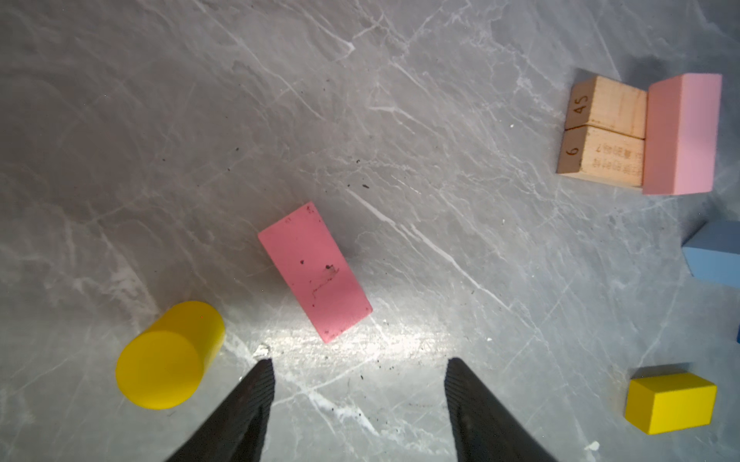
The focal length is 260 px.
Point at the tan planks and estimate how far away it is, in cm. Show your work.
Position in the image: (604, 132)
Endpoints: (560, 147), (643, 163)
Apparent size = √((643 − 560)² + (163 − 147)²) = 85 px
True size ≈ 4.9 cm
Depth = focal length × true size ÷ apparent size = 260 × 4.9 ÷ 85 = 15.0 cm
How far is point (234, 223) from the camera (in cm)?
12.8
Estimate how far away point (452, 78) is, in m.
0.142
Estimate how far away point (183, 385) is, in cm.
10.2
